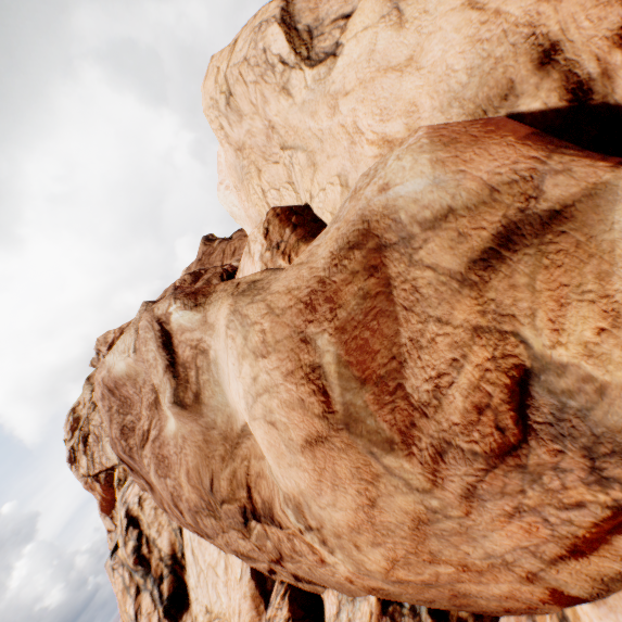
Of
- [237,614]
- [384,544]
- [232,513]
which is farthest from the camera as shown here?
[237,614]

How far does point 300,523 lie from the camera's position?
6581mm

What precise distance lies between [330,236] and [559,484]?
15.9 ft

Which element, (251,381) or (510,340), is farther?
(251,381)

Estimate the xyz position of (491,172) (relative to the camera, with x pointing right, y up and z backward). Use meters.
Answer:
(2.57, 1.97, -5.10)

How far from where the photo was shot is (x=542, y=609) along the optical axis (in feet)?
17.3

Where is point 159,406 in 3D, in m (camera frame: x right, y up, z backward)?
(-4.76, -3.00, -10.65)

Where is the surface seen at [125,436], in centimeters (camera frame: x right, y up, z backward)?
(-663, -451, -1208)

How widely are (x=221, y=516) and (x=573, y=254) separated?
9188 millimetres

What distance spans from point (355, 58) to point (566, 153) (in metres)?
6.33

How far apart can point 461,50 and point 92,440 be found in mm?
37145

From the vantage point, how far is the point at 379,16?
871 cm

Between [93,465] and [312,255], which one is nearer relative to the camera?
[312,255]

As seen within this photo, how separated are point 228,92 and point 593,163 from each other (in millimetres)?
12057

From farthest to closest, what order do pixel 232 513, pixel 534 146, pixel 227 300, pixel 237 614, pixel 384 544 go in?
pixel 237 614 > pixel 232 513 > pixel 227 300 > pixel 384 544 > pixel 534 146

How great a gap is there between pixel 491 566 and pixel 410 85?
8885 millimetres

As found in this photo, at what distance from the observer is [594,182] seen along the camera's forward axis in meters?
4.63

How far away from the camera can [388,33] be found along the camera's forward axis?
8.39 m

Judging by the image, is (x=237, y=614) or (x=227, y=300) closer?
(x=227, y=300)

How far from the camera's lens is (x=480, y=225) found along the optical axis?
202 inches

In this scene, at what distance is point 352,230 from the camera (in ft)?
19.5

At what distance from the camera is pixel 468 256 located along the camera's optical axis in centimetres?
514

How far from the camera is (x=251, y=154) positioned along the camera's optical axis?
13172 millimetres
